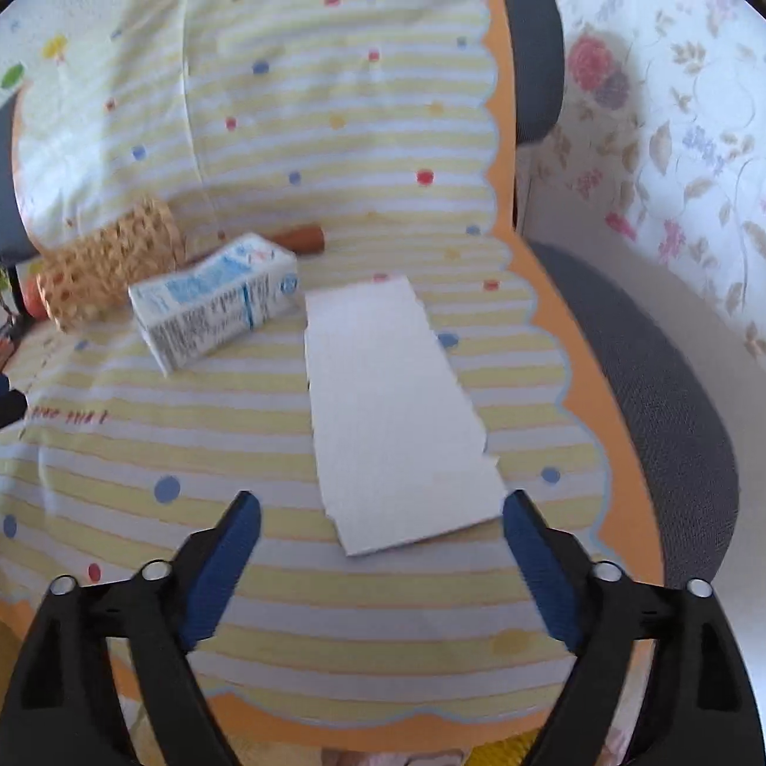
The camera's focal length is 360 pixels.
grip width for the paper: 7.9 cm
measured depth of the paper: 17.9 cm
measured depth of the carton: 19.4 cm
